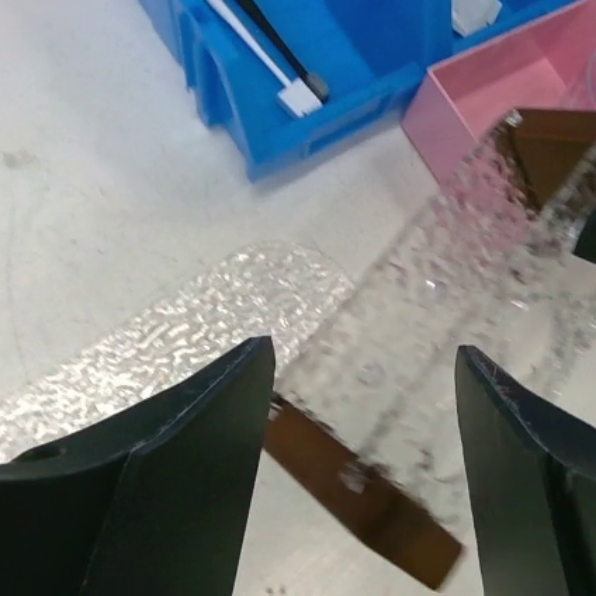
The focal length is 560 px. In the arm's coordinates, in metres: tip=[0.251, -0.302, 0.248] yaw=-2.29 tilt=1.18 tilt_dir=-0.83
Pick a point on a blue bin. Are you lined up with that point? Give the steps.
Blue bin: pixel (363, 16)
Going straight down, the gripper lands at: (320, 383)
Error right in the image ≈ 0.035 m
Error up in the image ≈ 0.282 m
Image right, in the arm's axes = (cos(yaw), sin(yaw)) = (cos(-2.29), sin(-2.29)) = (-0.659, -0.752)
Image up, in the arm's axes = (-sin(yaw), cos(yaw)) = (0.752, -0.659)
Move = error right × image right + error up × image up = 0.035 × (-0.659, -0.752) + 0.282 × (0.752, -0.659) = (0.189, -0.212) m
New position = tip + move = (0.251, -0.302) + (0.189, -0.212) = (0.440, -0.514) m
Length of the move = √(0.189² + (-0.212)²) = 0.284 m
Lined up (within 0.02 m)? 0.284 ≥ 0.02, so no
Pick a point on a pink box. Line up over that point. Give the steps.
Pink box: pixel (532, 66)
Going straight down, the gripper lands at: (320, 383)
Error right in the image ≈ 0.193 m
Error up in the image ≈ 0.297 m
Image right, in the arm's axes = (cos(yaw), sin(yaw)) = (cos(-2.29), sin(-2.29)) = (-0.659, -0.752)
Image up, in the arm's axes = (-sin(yaw), cos(yaw)) = (0.752, -0.659)
Move = error right × image right + error up × image up = 0.193 × (-0.659, -0.752) + 0.297 × (0.752, -0.659) = (0.096, -0.341) m
New position = tip + move = (0.251, -0.302) + (0.096, -0.341) = (0.347, -0.643) m
Length of the move = √(0.096² + (-0.341)²) = 0.354 m
Lined up before moving (within 0.02 m)? 0.354 ≥ 0.02, so no
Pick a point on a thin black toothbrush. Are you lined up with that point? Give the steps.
Thin black toothbrush: pixel (250, 9)
Going straight down, the gripper lands at: (320, 383)
Error right in the image ≈ -0.046 m
Error up in the image ≈ 0.293 m
Image right, in the arm's axes = (cos(yaw), sin(yaw)) = (cos(-2.29), sin(-2.29)) = (-0.659, -0.752)
Image up, in the arm's axes = (-sin(yaw), cos(yaw)) = (0.752, -0.659)
Move = error right × image right + error up × image up = -0.046 × (-0.659, -0.752) + 0.293 × (0.752, -0.659) = (0.251, -0.158) m
New position = tip + move = (0.251, -0.302) + (0.251, -0.158) = (0.502, -0.460) m
Length of the move = √(0.251² + (-0.158)²) = 0.297 m
Lined up (within 0.02 m)? 0.297 ≥ 0.02, so no
